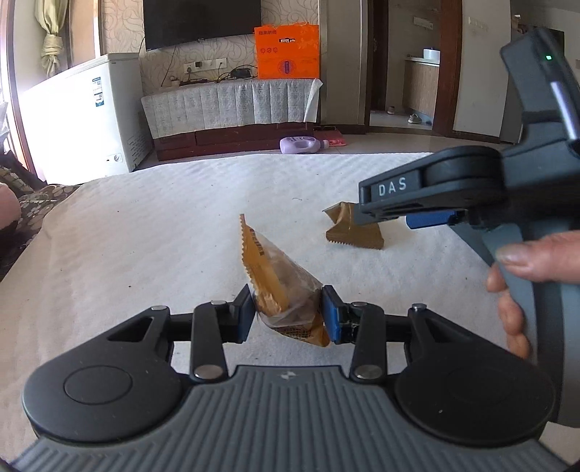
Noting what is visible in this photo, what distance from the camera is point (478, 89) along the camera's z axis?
2.069 meters

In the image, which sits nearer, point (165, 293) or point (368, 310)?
point (368, 310)

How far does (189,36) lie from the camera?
159.8cm

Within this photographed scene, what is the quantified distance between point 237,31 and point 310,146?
1097 mm

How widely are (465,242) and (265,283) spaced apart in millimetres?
260

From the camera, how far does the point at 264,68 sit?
5.118ft

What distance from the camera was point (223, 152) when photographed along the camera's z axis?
184.8cm

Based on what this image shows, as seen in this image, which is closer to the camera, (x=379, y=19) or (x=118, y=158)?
(x=118, y=158)

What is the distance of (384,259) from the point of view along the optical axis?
0.259 m

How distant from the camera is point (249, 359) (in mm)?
175

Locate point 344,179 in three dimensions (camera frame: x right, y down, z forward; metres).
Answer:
(0.083, -0.076, 0.407)

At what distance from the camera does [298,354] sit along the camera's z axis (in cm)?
18.0

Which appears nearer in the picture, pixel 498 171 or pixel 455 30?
pixel 498 171

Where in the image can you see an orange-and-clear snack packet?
(278, 286)

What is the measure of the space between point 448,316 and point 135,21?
260.4 cm

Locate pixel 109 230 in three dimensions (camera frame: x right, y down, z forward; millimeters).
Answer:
(-248, 2, 312)

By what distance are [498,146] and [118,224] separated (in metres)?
3.440

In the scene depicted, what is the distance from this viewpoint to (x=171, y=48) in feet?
5.467

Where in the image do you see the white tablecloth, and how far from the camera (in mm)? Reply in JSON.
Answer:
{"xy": [145, 236], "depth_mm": 299}
